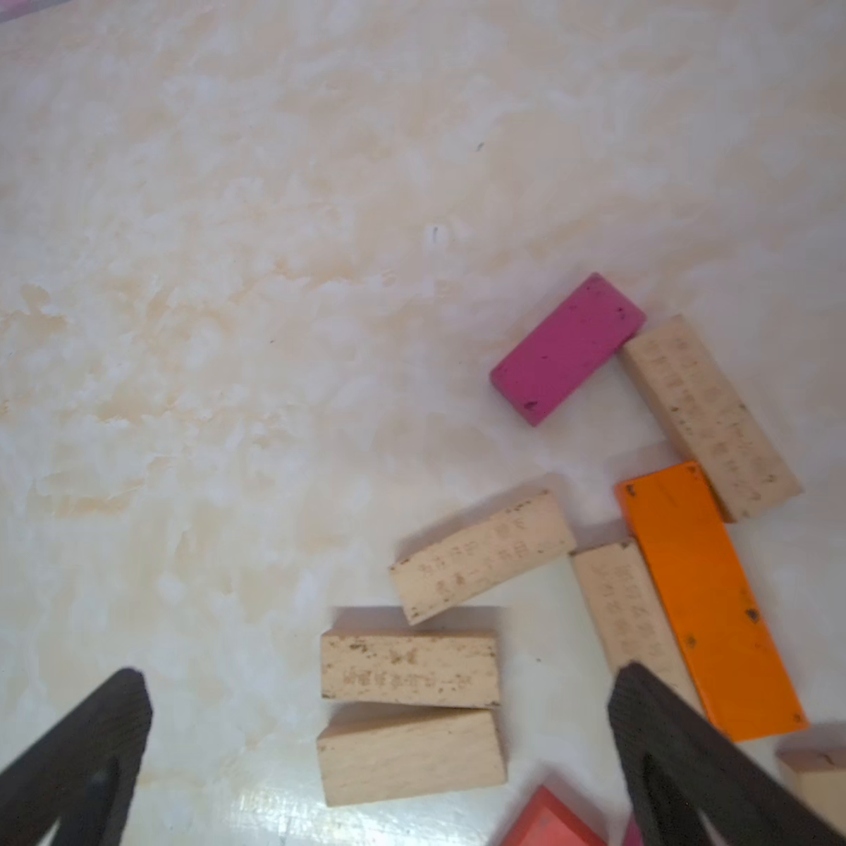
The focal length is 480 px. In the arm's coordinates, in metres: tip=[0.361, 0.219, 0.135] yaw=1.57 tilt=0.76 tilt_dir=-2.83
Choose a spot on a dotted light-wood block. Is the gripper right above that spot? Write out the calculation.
Dotted light-wood block: at (713, 430)
Where the gripper would land: (452, 618)
Error right in the image ≈ 0.105 m
Error up in the image ≈ 0.069 m
Image right, in the arm's axes = (cos(yaw), sin(yaw)) = (cos(1.57), sin(1.57)) = (0.001, 1.000)
Image up, in the arm's axes = (-sin(yaw), cos(yaw)) = (-1.000, 0.001)
Move = error right × image right + error up × image up = 0.105 × (0.001, 1.000) + 0.069 × (-1.000, 0.001) = (-0.069, 0.105) m
Goal = tip + move = (0.361, 0.219) + (-0.069, 0.105) = (0.292, 0.324) m
Distance to move = √((-0.069)² + 0.105²) = 0.126 m
Lined up (within 0.02 m)? 0.126 ≥ 0.02, so no
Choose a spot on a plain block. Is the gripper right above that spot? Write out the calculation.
Plain block: at (407, 667)
Where the gripper would land: (452, 618)
Error right in the image ≈ -0.017 m
Error up in the image ≈ -0.017 m
Image right, in the arm's axes = (cos(yaw), sin(yaw)) = (cos(1.57), sin(1.57)) = (0.001, 1.000)
Image up, in the arm's axes = (-sin(yaw), cos(yaw)) = (-1.000, 0.001)
Move = error right × image right + error up × image up = -0.017 × (0.001, 1.000) + (-0.017) × (-1.000, 0.001) = (0.017, -0.017) m
Goal = tip + move = (0.361, 0.219) + (0.017, -0.017) = (0.378, 0.202) m
Distance to move = √(0.017² + (-0.017)²) = 0.024 m
Lined up (within 0.02 m)? 0.024 ≥ 0.02, so no
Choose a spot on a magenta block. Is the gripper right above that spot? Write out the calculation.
Magenta block: at (596, 321)
Where the gripper would land: (452, 618)
Error right in the image ≈ 0.067 m
Error up in the image ≈ 0.114 m
Image right, in the arm's axes = (cos(yaw), sin(yaw)) = (cos(1.57), sin(1.57)) = (0.001, 1.000)
Image up, in the arm's axes = (-sin(yaw), cos(yaw)) = (-1.000, 0.001)
Move = error right × image right + error up × image up = 0.067 × (0.001, 1.000) + 0.114 × (-1.000, 0.001) = (-0.114, 0.067) m
Goal = tip + move = (0.361, 0.219) + (-0.114, 0.067) = (0.247, 0.286) m
Distance to move = √((-0.114)² + 0.067²) = 0.132 m
Lined up (within 0.02 m)? 0.132 ≥ 0.02, so no
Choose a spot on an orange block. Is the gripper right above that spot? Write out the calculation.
Orange block: at (751, 700)
Where the gripper would land: (452, 618)
Error right in the image ≈ 0.104 m
Error up in the image ≈ -0.020 m
Image right, in the arm's axes = (cos(yaw), sin(yaw)) = (cos(1.57), sin(1.57)) = (0.001, 1.000)
Image up, in the arm's axes = (-sin(yaw), cos(yaw)) = (-1.000, 0.001)
Move = error right × image right + error up × image up = 0.104 × (0.001, 1.000) + (-0.020) × (-1.000, 0.001) = (0.020, 0.104) m
Goal = tip + move = (0.361, 0.219) + (0.020, 0.104) = (0.381, 0.323) m
Distance to move = √(0.020² + 0.104²) = 0.106 m
Lined up (within 0.02 m)? 0.106 ≥ 0.02, so no
